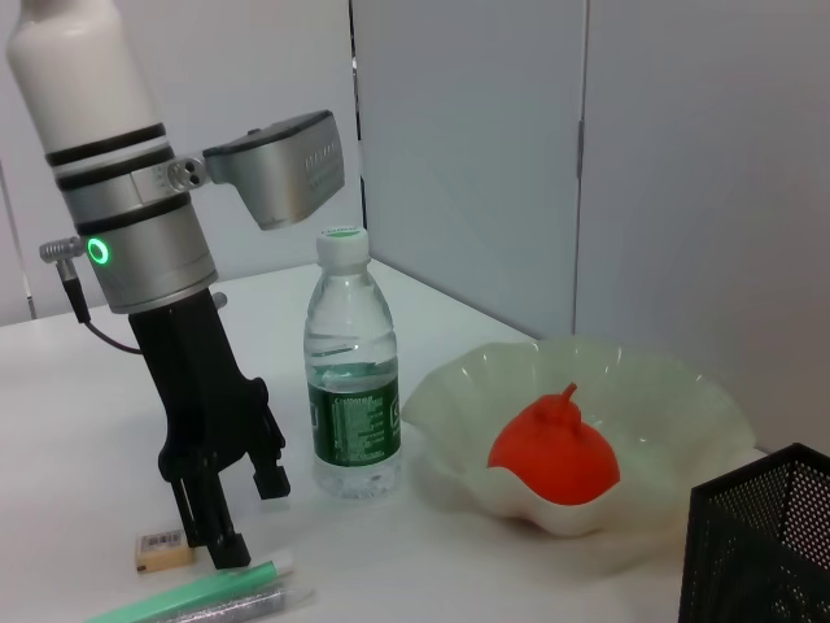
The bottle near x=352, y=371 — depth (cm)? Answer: About 48.9 cm from the camera.
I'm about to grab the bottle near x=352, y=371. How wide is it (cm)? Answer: About 5.8 cm.
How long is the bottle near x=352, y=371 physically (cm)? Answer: close to 17.7 cm
